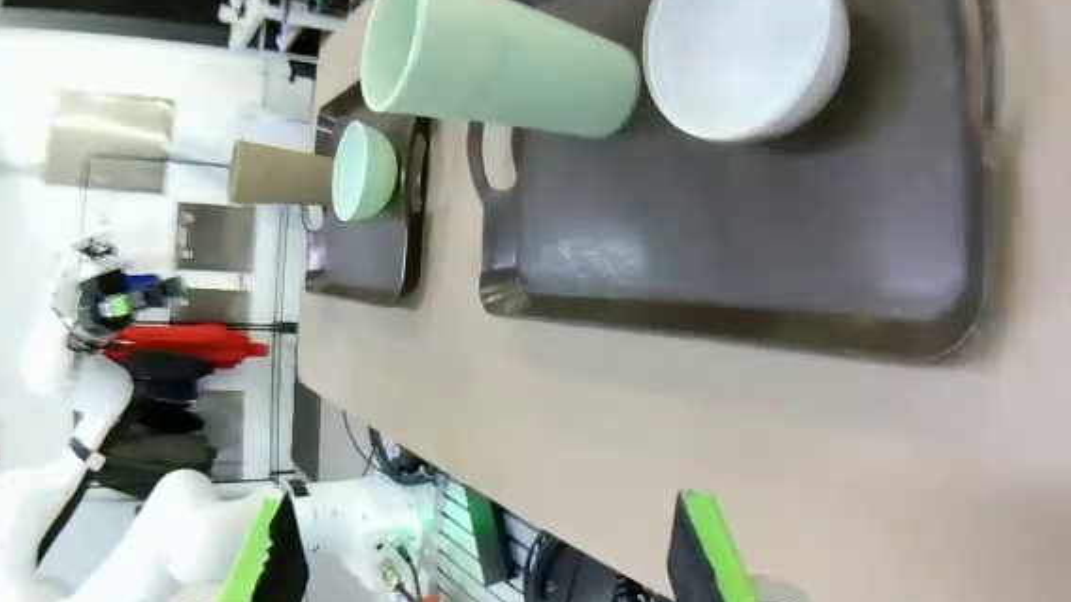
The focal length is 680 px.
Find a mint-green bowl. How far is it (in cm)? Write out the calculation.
Pixel: (374, 148)
Opposite edges: (364, 125), (364, 217)
Span in the image = 217 - 125 = 92 px
Physical span: about 10.1 cm
Depth = focal length * physical span / span in the image = 680 * 10.1 / 92 = 74.7 cm
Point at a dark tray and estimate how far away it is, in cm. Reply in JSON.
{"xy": [830, 236], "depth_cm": 29.8}
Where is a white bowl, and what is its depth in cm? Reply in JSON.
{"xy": [745, 33], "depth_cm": 32.5}
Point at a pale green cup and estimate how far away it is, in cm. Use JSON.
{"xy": [453, 51], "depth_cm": 34.1}
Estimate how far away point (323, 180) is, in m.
0.89
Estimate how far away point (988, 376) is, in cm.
22.6
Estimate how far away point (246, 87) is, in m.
4.28
